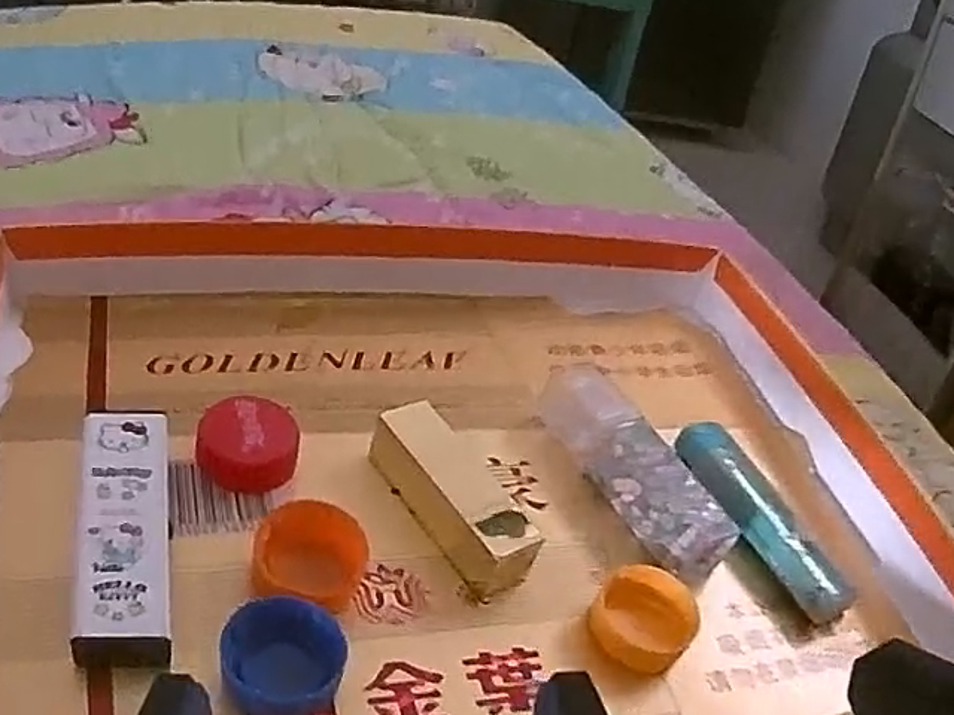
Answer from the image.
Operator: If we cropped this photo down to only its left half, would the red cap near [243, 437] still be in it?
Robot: Yes
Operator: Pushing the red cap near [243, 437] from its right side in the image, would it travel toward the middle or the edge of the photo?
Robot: The edge
